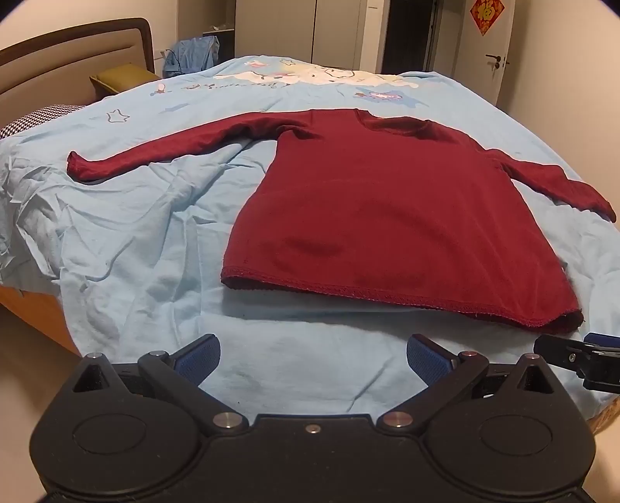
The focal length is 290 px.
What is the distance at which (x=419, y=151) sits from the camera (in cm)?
45.7

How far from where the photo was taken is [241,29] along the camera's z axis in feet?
7.17

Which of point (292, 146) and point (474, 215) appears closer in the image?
point (474, 215)

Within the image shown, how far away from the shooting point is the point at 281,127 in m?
0.45

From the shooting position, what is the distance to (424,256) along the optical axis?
254 millimetres

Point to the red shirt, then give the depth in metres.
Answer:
(391, 217), 0.287 metres

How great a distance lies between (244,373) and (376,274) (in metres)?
0.13

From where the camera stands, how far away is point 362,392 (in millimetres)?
191

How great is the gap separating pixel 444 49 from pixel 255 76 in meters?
3.41

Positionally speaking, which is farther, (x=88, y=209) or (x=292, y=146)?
(x=292, y=146)

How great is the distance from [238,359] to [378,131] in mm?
480

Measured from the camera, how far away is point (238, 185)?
33.6 cm

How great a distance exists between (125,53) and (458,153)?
2.15 m

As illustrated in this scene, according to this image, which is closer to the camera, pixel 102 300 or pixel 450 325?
pixel 102 300

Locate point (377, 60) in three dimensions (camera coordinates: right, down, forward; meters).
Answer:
(0.629, -2.086, 2.355)

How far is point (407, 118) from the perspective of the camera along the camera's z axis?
21.01 inches

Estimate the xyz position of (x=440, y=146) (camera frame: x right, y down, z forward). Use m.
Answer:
(0.239, -0.229, 0.485)

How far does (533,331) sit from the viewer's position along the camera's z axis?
0.736 ft
